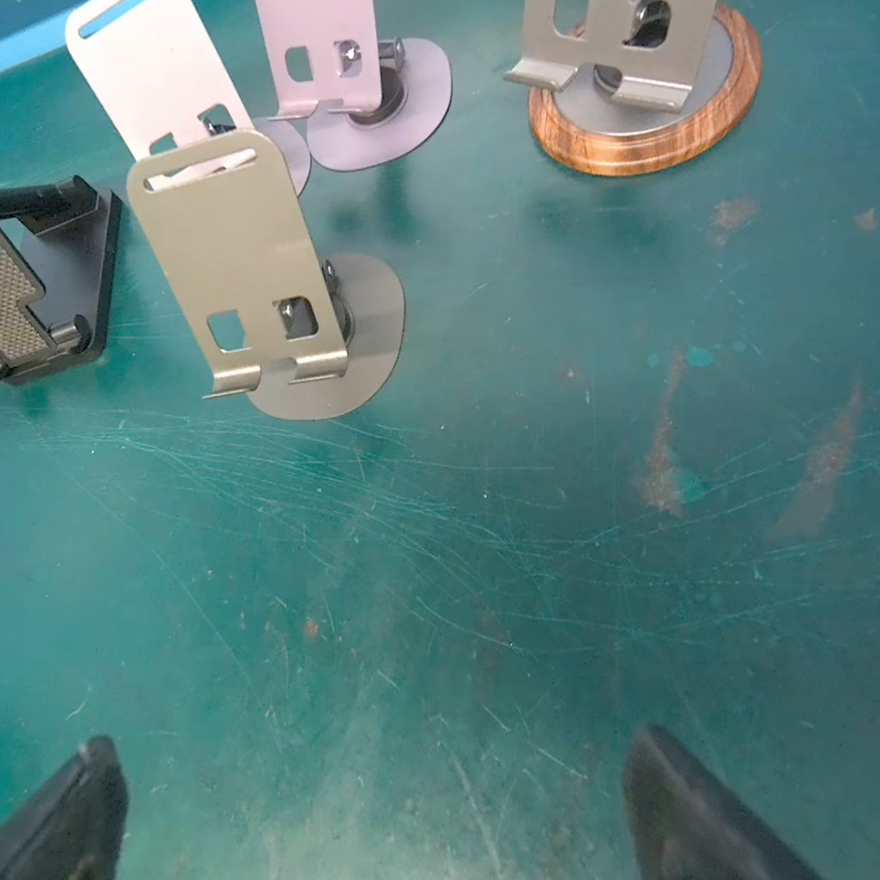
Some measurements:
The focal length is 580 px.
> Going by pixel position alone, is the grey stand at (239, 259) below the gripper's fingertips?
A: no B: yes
A
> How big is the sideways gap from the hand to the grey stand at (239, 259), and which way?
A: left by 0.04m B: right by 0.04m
A
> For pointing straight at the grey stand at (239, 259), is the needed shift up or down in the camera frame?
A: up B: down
A
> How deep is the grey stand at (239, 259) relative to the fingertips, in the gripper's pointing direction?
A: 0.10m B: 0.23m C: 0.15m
C
